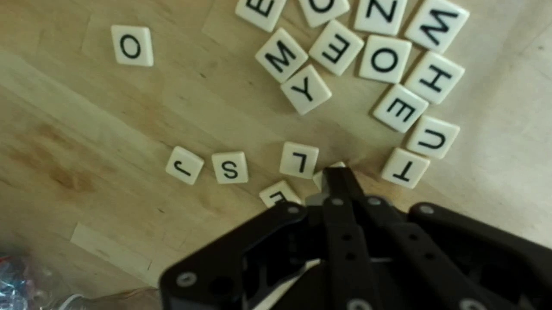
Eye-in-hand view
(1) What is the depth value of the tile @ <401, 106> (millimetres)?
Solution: 150 mm
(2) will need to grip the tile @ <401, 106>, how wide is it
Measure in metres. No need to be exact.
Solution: 0.02 m
